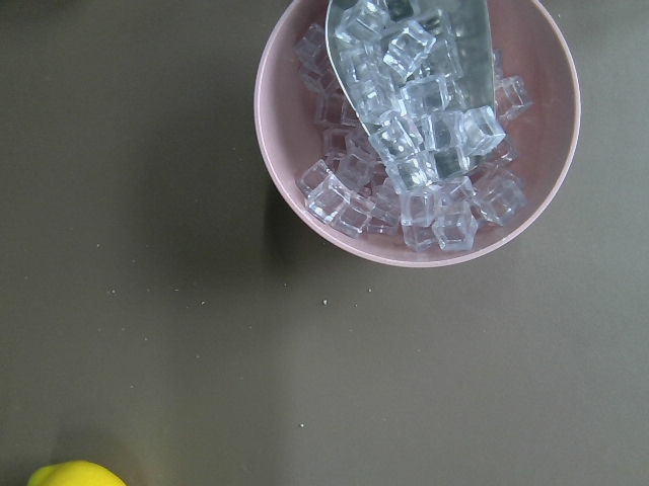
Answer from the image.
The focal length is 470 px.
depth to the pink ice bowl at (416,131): 292 mm
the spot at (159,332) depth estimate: 377 mm
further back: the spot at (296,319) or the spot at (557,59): the spot at (296,319)
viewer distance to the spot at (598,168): 377 mm
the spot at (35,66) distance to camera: 387 mm
